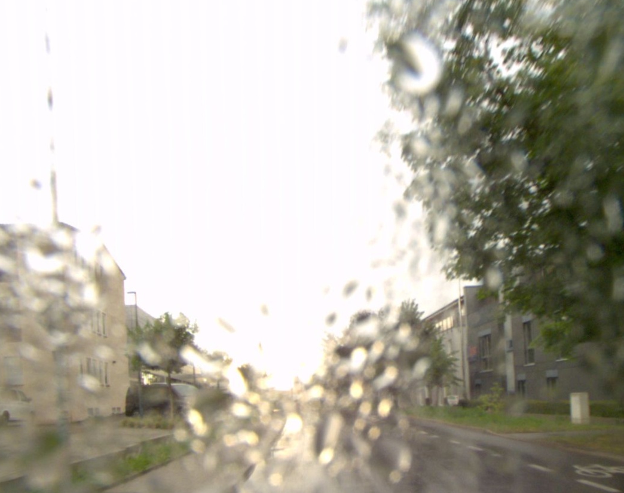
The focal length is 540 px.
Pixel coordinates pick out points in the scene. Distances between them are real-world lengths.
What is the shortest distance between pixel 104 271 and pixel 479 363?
91.6 ft

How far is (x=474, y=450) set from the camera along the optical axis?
41.9 feet

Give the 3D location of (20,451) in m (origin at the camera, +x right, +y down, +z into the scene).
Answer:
(-7.22, 5.03, 13.05)

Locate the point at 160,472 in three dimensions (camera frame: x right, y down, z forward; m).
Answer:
(-3.35, 4.94, 11.40)

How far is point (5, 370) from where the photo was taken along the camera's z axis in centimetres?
3085

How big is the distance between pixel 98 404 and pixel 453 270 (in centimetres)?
2789

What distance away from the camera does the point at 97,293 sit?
37085 mm

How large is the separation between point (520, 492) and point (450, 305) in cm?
4305

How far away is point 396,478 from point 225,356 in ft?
102

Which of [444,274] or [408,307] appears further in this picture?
[408,307]

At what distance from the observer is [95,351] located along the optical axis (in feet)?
115

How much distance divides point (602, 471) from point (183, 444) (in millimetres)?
10659

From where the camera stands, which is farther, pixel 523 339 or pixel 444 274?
pixel 523 339

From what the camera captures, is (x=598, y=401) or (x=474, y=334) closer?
(x=598, y=401)

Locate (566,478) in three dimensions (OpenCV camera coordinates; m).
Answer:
(4.26, 3.76, 8.19)

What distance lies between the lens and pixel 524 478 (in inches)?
333

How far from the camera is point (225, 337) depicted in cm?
3966

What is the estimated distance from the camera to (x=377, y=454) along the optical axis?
13.4 m

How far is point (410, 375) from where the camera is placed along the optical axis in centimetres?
3806

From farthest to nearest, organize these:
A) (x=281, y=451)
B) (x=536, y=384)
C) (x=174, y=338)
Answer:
(x=536, y=384) → (x=174, y=338) → (x=281, y=451)

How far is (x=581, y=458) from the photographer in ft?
33.0

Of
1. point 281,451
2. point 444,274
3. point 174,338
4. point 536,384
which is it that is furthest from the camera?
point 536,384

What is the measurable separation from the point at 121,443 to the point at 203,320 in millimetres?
8484
